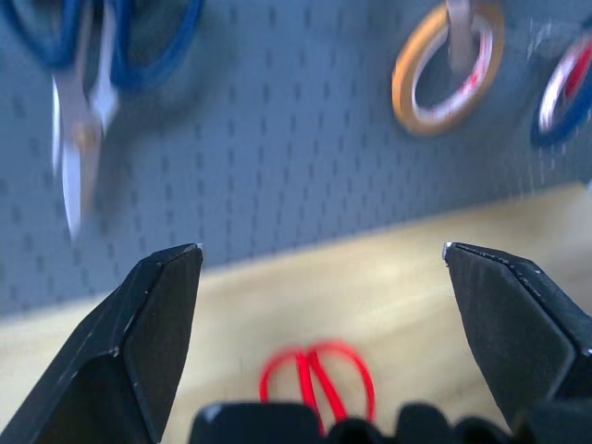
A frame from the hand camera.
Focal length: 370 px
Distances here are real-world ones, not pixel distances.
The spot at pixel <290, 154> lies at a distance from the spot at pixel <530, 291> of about 239 mm.
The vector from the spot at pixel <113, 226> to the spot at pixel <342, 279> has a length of 216 mm.
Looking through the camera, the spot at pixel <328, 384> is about 284 mm away.
